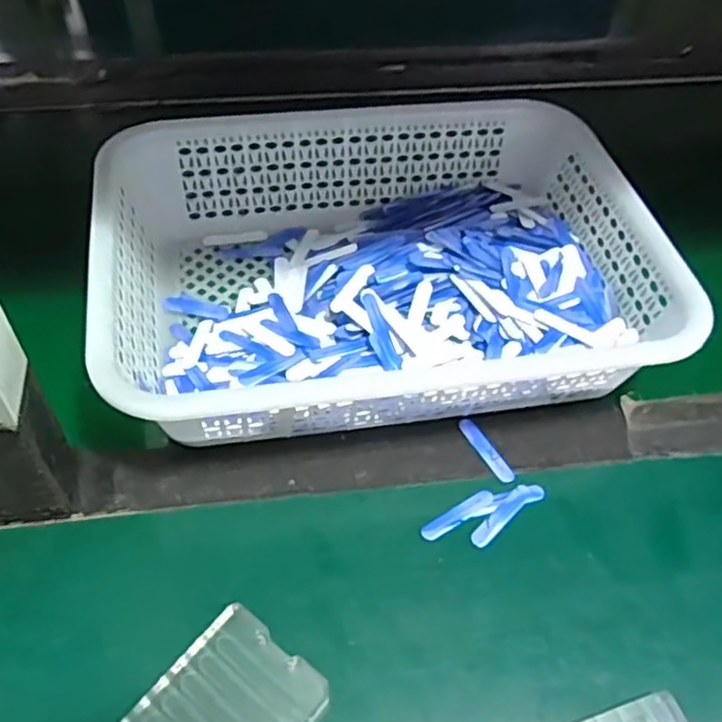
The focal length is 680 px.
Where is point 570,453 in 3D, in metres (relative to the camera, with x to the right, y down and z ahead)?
(0.133, 0.059, 0.431)

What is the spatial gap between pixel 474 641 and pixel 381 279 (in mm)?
248

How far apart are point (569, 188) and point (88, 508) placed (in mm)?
413

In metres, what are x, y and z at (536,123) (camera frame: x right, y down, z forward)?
(0.136, -0.182, 0.545)

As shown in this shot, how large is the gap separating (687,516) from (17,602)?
38.6cm

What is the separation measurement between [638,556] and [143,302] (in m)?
0.35

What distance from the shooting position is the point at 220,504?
0.39 m

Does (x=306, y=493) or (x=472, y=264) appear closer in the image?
(x=306, y=493)

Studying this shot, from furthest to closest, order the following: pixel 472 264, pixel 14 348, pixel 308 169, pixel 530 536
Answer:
1. pixel 308 169
2. pixel 472 264
3. pixel 530 536
4. pixel 14 348

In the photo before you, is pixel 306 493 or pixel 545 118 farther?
pixel 545 118

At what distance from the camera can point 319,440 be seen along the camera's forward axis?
42.7 cm

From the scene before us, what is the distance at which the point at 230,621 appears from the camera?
33.8cm

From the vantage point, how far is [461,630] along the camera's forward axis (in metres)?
0.35

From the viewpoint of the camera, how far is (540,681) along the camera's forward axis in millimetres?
341

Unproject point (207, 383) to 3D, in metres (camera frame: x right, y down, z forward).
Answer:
(-0.099, 0.015, 0.439)

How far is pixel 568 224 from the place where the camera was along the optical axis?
0.53 m

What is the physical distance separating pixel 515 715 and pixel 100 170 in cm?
41.5

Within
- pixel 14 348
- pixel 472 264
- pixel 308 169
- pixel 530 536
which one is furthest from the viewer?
pixel 308 169

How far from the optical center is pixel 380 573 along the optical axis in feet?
1.22

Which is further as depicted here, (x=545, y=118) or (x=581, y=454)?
(x=545, y=118)

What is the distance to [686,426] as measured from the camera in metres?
0.45

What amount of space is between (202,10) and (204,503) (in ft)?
6.67

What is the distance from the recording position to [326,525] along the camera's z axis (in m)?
0.38
